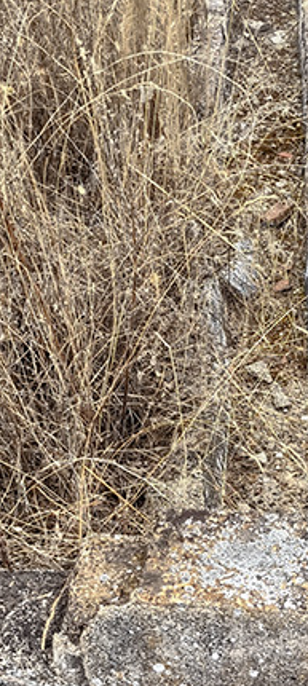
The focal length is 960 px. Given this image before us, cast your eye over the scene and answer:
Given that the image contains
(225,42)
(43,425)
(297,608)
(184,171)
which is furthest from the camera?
(225,42)

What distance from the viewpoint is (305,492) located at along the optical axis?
2.51 meters

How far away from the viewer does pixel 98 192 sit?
3.41 m

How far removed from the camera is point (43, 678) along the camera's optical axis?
5.95 ft

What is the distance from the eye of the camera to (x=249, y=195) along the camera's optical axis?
3.67 meters

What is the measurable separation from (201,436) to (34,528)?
0.52m

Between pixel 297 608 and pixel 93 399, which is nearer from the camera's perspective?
pixel 297 608

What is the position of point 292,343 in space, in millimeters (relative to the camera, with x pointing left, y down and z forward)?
(-447, 5, 3077)

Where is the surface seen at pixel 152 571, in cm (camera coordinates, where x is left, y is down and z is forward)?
(0, 45, 186)

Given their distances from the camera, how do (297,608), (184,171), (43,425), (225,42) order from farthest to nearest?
(225,42) > (184,171) > (43,425) > (297,608)

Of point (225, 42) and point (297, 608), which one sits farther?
point (225, 42)

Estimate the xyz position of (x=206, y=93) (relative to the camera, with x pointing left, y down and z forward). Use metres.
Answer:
(-0.21, -0.96, 3.80)

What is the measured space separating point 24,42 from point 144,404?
1.67 metres

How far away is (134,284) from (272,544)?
1.05 metres

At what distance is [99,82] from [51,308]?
2.36 feet

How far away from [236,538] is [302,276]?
1620 millimetres

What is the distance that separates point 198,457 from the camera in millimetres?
2584

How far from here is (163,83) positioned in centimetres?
353

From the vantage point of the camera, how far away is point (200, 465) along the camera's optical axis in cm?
254

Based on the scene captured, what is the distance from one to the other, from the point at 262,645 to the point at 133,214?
4.96 feet

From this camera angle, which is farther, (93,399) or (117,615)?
(93,399)

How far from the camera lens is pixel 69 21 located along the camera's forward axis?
3236 mm

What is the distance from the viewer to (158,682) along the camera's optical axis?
5.98 feet
